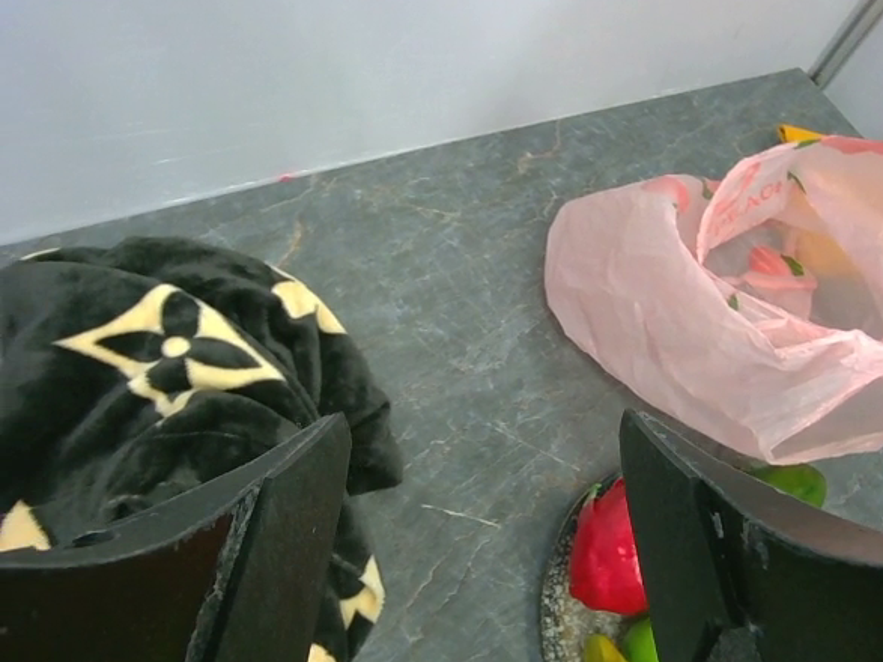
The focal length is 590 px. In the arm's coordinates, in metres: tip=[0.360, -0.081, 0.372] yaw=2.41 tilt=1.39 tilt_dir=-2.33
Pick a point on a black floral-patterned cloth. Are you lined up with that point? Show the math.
Black floral-patterned cloth: pixel (161, 361)
Spot straight below the gripper: (429, 596)
Offset right in the image ≈ -0.206 m
Offset up in the image ≈ 0.146 m
Image right, in the arm's axes = (cos(yaw), sin(yaw)) = (cos(2.41), sin(2.41)) = (-0.744, 0.668)
Image up, in the arm's axes = (-sin(yaw), cos(yaw)) = (-0.668, -0.744)
Move = offset right × image right + offset up × image up = -0.206 × (-0.744, 0.668) + 0.146 × (-0.668, -0.744) = (0.056, -0.246) m
Target = tip + move = (0.360, -0.081) + (0.056, -0.246) = (0.416, -0.327) m
Distance to move = √(0.056² + (-0.246)²) = 0.252 m
Lined up (within 0.02 m)? 0.252 ≥ 0.02, so no
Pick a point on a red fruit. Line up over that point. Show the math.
Red fruit: pixel (603, 567)
Spot straight below the gripper: (429, 596)
Offset right in the image ≈ 0.117 m
Offset up in the image ≈ 0.011 m
Image right, in the arm's axes = (cos(yaw), sin(yaw)) = (cos(2.41), sin(2.41)) = (-0.744, 0.668)
Image up, in the arm's axes = (-sin(yaw), cos(yaw)) = (-0.668, -0.744)
Move = offset right × image right + offset up × image up = 0.117 × (-0.744, 0.668) + 0.011 × (-0.668, -0.744) = (-0.094, 0.070) m
Target = tip + move = (0.360, -0.081) + (-0.094, 0.070) = (0.266, -0.011) m
Distance to move = √((-0.094)² + 0.070²) = 0.117 m
Lined up before moving (within 0.02 m)? 0.117 ≥ 0.02, so no
